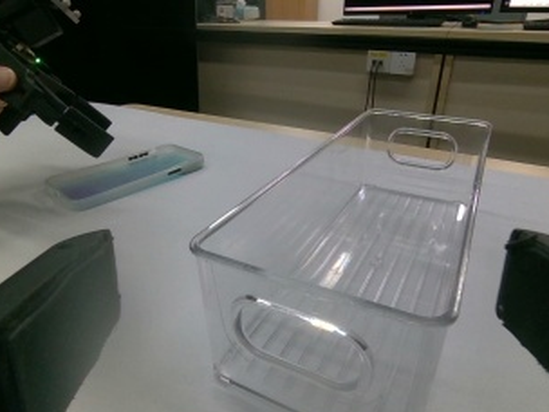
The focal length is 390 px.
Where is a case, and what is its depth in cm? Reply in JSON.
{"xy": [127, 172], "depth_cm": 40.3}
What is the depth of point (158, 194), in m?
0.365
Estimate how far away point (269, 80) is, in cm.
163.2
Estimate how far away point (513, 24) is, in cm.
141.0
